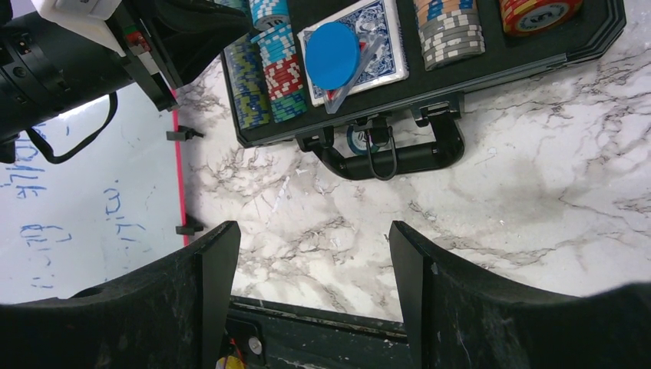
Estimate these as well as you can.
Prompt: Taking depth into account, what's the distance between the surface at (413, 283) and the surface at (87, 44)? [cm]
Response: 22.6

Prompt: Let me know the depth of the surface at (413, 283). [cm]
Response: 10.9

Prompt: Of the surface at (572, 262) and the surface at (87, 44), is the latter farther from the camera? Return a boolean.
Response: False

Prompt: Between the surface at (572, 262) and the surface at (141, 124), what's the distance? [cm]
Response: 52.1

Prompt: How far away does the surface at (466, 121) sit from the point where this was shot? [cm]
Response: 27.8

Prompt: Work out how far the surface at (401, 260) is from the camera's viewpoint. [cm]
Response: 12.6

